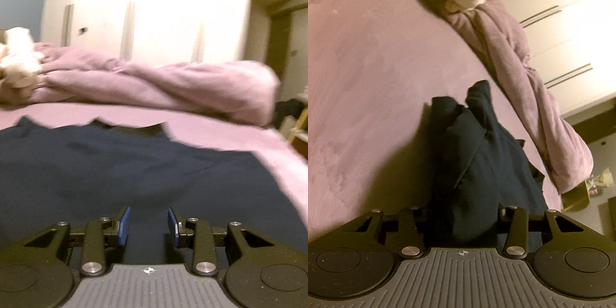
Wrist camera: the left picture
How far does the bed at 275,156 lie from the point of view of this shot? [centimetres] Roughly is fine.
48 centimetres
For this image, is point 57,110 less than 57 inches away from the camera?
Yes
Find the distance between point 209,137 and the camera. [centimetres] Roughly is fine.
53 centimetres
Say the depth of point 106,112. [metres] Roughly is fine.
0.64 metres
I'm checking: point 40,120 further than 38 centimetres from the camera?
Yes
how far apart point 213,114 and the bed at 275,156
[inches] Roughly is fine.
12 inches
